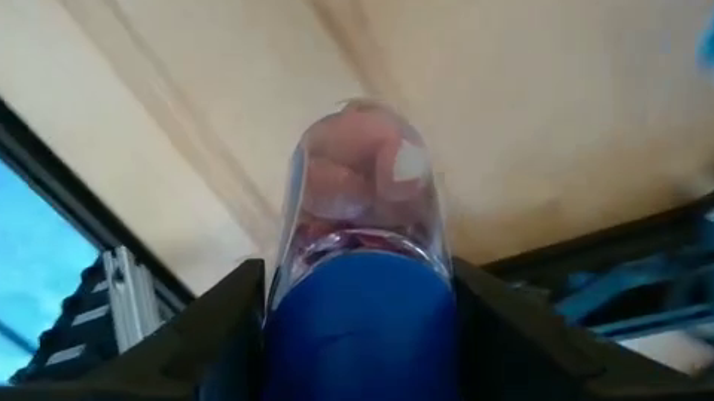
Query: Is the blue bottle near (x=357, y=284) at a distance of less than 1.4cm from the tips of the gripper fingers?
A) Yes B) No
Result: B
